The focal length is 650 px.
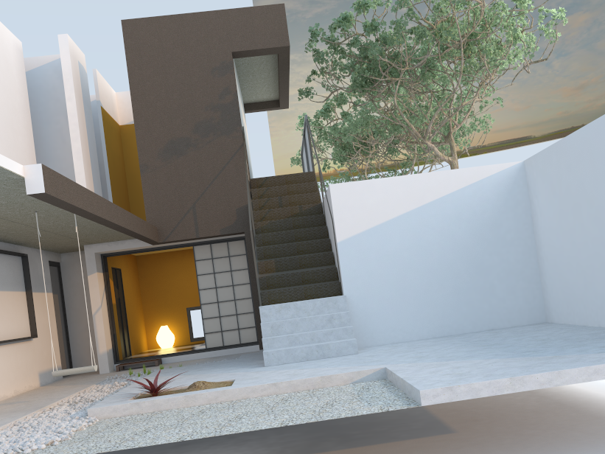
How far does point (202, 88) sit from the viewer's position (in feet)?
36.6

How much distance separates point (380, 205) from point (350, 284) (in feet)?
3.80

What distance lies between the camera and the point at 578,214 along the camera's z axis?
24.6ft

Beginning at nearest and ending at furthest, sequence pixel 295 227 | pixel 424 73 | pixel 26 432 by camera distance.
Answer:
pixel 26 432
pixel 295 227
pixel 424 73

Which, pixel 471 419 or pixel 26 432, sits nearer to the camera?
pixel 26 432

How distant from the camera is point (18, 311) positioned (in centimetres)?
960

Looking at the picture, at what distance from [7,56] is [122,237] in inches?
134

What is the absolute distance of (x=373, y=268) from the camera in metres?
8.76

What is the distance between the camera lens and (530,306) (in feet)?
28.7

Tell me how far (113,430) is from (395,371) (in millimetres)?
2510

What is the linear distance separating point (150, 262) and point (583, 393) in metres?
9.62

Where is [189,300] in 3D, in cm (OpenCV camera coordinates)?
(-247, 160, 1420)

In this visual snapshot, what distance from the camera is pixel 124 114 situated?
14.6 m

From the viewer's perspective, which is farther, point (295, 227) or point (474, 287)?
point (295, 227)

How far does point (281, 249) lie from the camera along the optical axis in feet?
31.8

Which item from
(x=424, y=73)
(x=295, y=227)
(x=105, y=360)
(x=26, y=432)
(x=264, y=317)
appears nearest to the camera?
(x=26, y=432)

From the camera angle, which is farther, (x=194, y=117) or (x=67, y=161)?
(x=67, y=161)

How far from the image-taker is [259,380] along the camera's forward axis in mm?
6536

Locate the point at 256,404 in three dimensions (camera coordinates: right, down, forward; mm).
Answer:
(-417, 1588, 5750)

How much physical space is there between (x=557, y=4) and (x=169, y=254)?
15147mm

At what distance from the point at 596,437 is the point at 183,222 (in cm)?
734

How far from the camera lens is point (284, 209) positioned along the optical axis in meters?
10.5

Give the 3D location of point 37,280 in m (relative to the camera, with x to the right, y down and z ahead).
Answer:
(-4.26, 0.87, 10.61)
